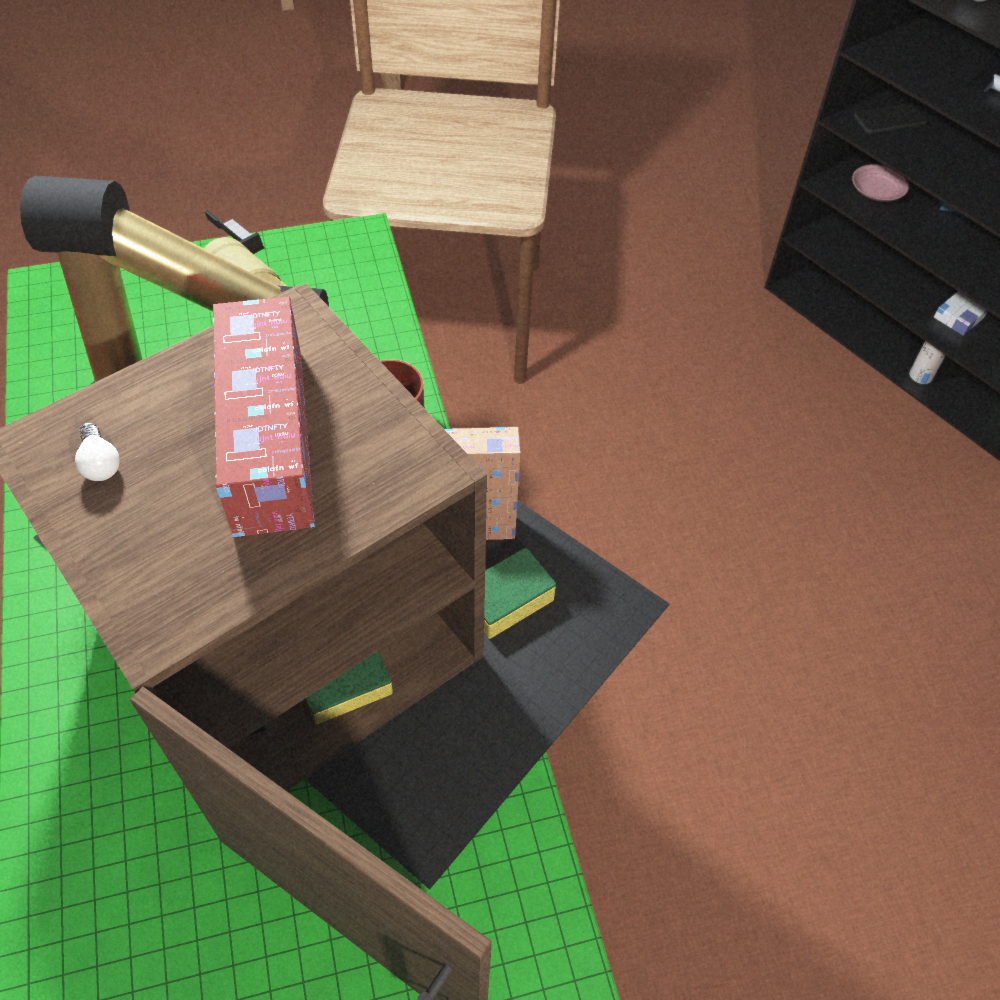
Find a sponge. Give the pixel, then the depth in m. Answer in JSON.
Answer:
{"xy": [515, 591], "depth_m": 1.230}

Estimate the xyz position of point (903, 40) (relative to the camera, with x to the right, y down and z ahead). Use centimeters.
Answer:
(81.3, -92.6, 208.9)

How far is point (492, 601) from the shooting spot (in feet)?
4.006

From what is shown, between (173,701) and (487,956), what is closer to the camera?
(487,956)

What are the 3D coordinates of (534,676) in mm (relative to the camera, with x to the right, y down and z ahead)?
(40, 206, 1211)

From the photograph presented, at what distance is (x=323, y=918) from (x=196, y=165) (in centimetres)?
231.0

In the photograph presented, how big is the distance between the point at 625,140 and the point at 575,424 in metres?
1.050

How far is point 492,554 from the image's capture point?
1.306 m

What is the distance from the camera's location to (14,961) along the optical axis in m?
1.024

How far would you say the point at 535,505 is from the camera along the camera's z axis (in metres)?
2.189

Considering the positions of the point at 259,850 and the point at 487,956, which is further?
the point at 259,850

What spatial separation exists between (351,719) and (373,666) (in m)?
0.064

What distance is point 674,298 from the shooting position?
2557 mm

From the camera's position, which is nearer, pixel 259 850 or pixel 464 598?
pixel 259 850

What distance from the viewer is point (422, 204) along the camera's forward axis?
6.686 ft

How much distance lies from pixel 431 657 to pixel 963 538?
1.422 metres

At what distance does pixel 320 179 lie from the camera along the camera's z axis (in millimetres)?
2791

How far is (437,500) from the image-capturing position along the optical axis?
35.94 inches
